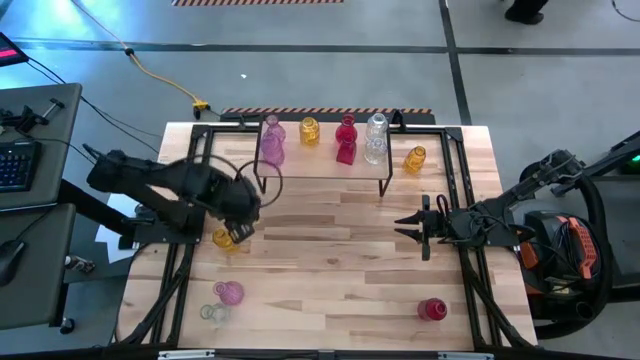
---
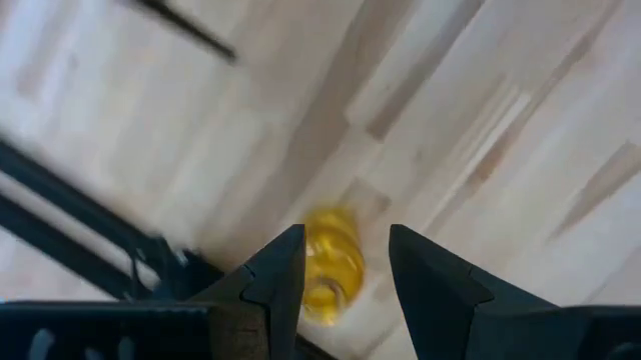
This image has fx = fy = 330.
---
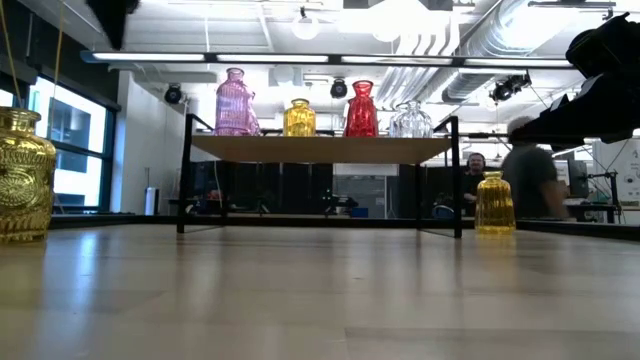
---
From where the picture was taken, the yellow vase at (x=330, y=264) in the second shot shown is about 26.5 centimeters away.
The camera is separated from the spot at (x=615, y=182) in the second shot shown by 30.8 centimeters.
